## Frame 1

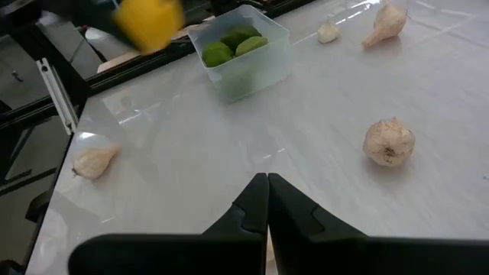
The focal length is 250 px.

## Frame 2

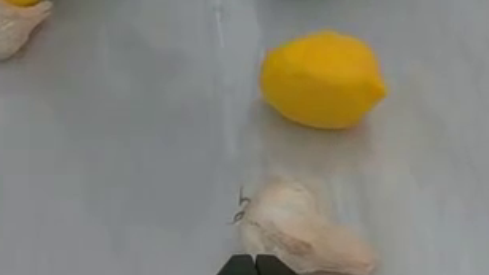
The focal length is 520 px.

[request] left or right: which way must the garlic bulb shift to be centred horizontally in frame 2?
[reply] right
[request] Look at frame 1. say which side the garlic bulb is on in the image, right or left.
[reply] right
